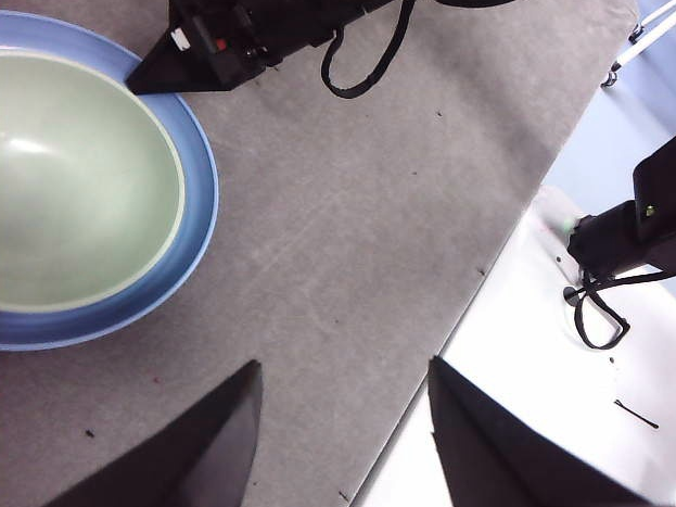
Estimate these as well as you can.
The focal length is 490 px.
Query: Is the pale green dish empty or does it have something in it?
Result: The pale green dish is empty.
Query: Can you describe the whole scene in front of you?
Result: A pale green bowl sits in a blue dish on a grey, cloth-like surface at the left. A black robotic gripper with a cable reaches the dish's rim from the top, and another black device with a looped cable is at the right over a white surface. Two dark gripper fingers show at the bottom of the view.
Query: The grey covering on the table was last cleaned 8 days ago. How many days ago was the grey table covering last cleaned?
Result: The grey table covering was last cleaned 8 days ago.
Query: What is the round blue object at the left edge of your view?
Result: A blue plate or shallow bowl
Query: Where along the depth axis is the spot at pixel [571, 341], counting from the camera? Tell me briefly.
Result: Depth: 45 centimetres.
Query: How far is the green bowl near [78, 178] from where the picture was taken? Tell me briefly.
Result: About 31 centimetres from the camera.
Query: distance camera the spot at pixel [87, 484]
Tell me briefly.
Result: 7 centimetres.
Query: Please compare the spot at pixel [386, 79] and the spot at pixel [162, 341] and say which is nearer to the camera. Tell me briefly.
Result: It's the spot at pixel [162, 341].
